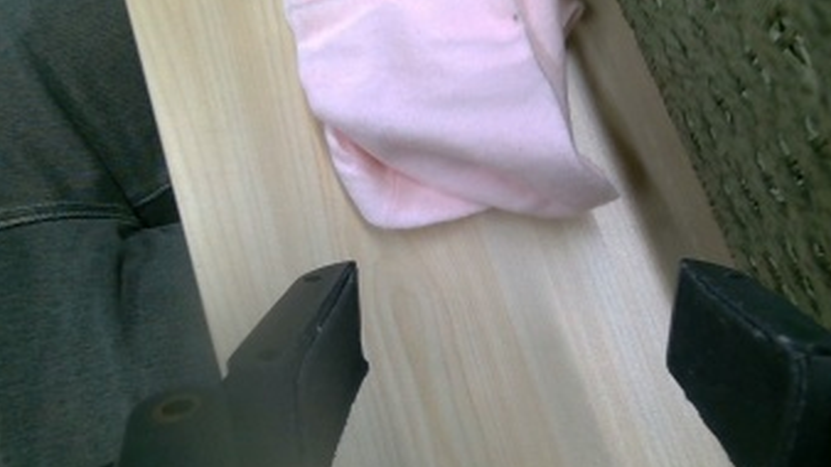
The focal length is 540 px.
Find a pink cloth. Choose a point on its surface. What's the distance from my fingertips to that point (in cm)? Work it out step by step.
Where the fingertips would meet: pixel (510, 296), depth ≈ 11.2 cm
Pink cloth: pixel (431, 45), depth ≈ 18.5 cm
Forward = object depth - fingertip depth = 18.5 - 11.2 = 7.3 cm
Right of the fingertips ≈ -2.2 cm
Down from the fingertips ≈ -8.3 cm
Straight-line distance = √(forward² + right² + down²) = √(7.3² + (-2.2)² + (-8.3)²) = 11.3 cm
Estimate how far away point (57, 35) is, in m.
0.306
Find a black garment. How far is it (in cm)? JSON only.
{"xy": [94, 320], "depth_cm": 28.5}
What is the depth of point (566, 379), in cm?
18.6
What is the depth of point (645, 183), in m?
0.191
